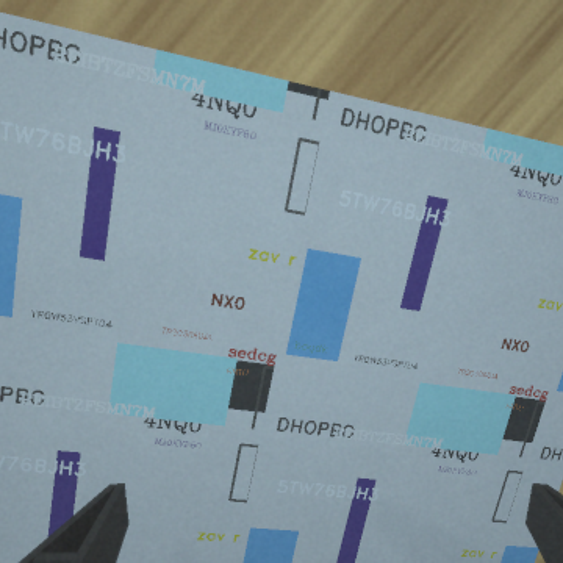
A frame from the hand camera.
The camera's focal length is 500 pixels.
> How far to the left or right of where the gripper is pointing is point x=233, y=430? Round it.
left: 3cm
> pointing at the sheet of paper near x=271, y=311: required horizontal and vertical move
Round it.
left: 1cm, up: 2cm
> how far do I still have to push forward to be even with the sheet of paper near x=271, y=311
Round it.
6cm
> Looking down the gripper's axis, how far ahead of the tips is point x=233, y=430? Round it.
6cm
